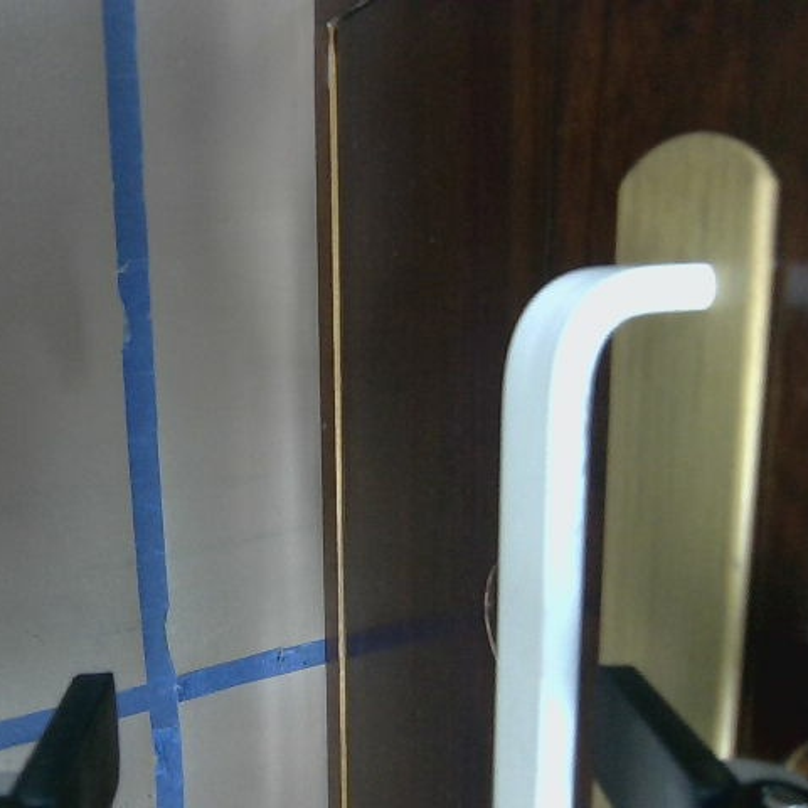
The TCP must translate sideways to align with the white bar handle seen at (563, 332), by 29 millimetres to the right.
